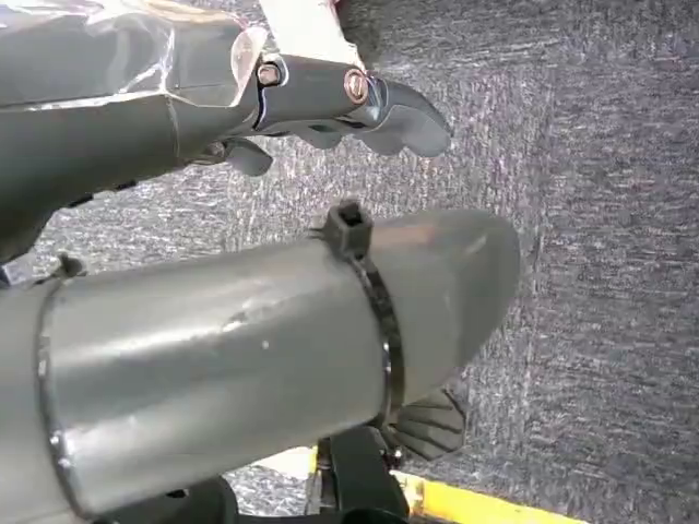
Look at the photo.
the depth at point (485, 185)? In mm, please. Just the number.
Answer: 654
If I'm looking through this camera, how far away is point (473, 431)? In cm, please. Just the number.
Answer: 62.5
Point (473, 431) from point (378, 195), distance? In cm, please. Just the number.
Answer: 35.0
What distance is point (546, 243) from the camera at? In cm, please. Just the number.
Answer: 61.8
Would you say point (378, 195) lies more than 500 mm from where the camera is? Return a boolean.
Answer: True
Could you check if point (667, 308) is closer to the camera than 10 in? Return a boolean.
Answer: False
